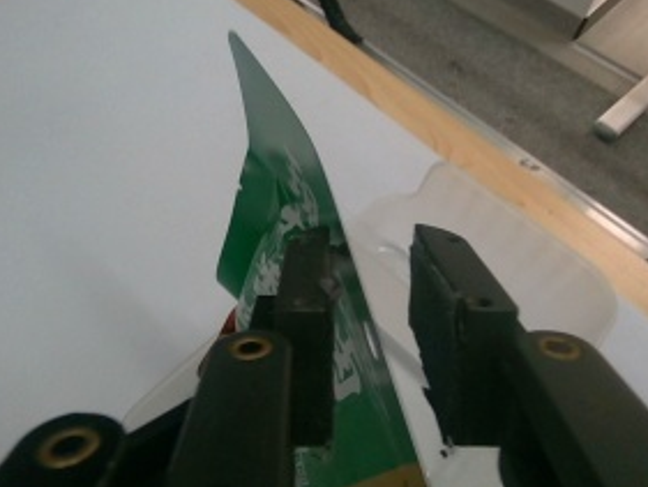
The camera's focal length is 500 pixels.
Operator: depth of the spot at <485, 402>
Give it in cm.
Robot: 7.7 centimetres
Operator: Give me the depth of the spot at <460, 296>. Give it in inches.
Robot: 3.1 inches
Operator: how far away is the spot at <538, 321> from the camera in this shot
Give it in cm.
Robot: 32.2 centimetres
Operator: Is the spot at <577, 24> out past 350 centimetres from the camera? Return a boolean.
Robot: false
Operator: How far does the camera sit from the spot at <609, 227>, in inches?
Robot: 46.1 inches
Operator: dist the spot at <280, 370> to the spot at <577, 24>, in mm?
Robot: 1753 millimetres
